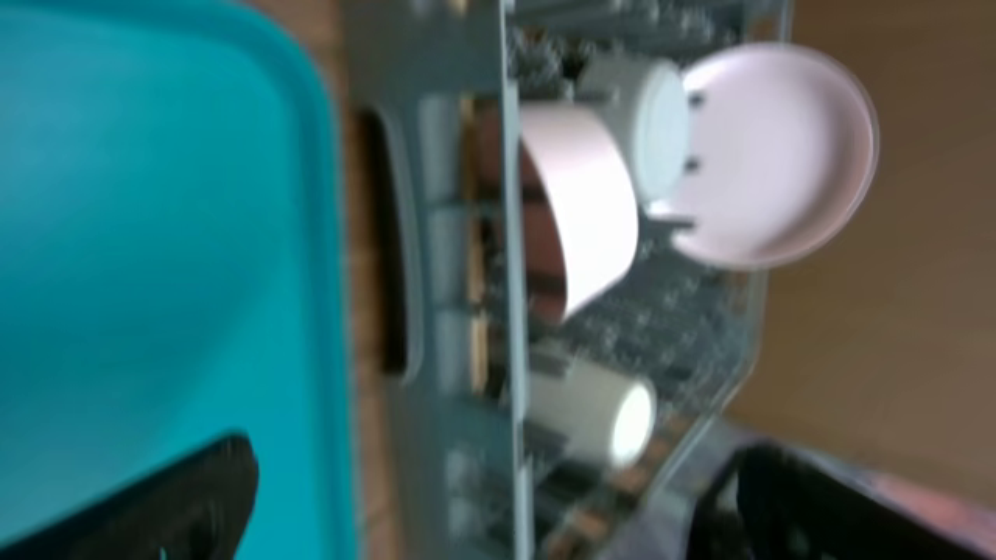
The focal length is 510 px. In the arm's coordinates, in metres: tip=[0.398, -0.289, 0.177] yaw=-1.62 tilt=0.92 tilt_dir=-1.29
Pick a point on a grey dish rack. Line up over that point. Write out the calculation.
Grey dish rack: at (500, 498)
Spot straight below the gripper: (146, 304)
Gap right in the picture ≈ 0.130 m
Gap up in the picture ≈ -0.121 m
Picture right, in the arm's axes = (cos(yaw), sin(yaw)) = (cos(-1.62), sin(-1.62)) = (-0.049, -0.999)
Picture up, in the arm's axes = (-sin(yaw), cos(yaw)) = (0.999, -0.049)
Move = gap right · picture right + gap up · picture up = 0.130 · (-0.049, -0.999) + (-0.121) · (0.999, -0.049) = (-0.127, -0.124) m
Target = tip + move = (0.398, -0.289) + (-0.127, -0.124) = (0.271, -0.413) m
Length of the move = √((-0.127)² + (-0.124)²) = 0.177 m
Already lined up (within 0.02 m)? 0.177 ≥ 0.02, so no
